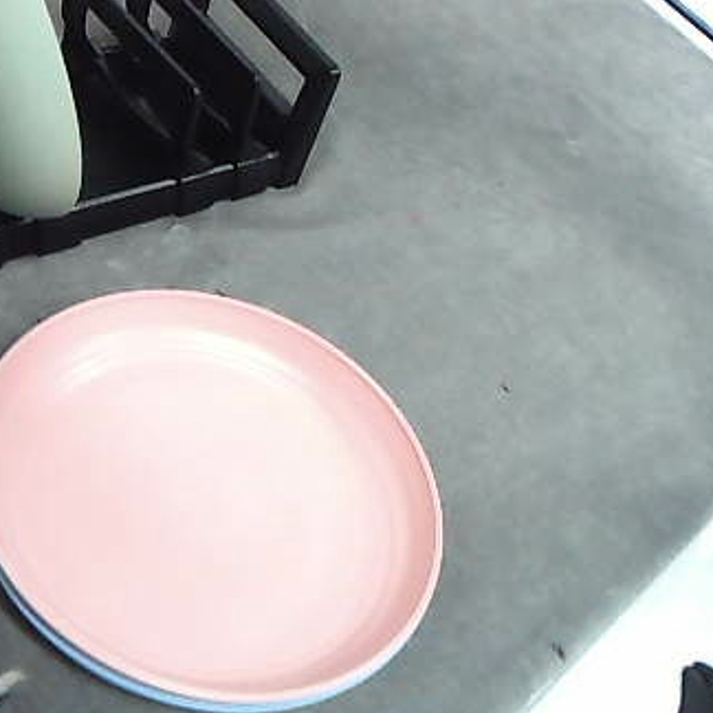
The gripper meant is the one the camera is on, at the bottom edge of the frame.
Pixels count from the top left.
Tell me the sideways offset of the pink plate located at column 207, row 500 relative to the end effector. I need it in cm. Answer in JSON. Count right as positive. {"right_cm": -6.5}
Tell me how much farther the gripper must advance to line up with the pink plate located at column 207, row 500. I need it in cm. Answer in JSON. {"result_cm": 30.0}
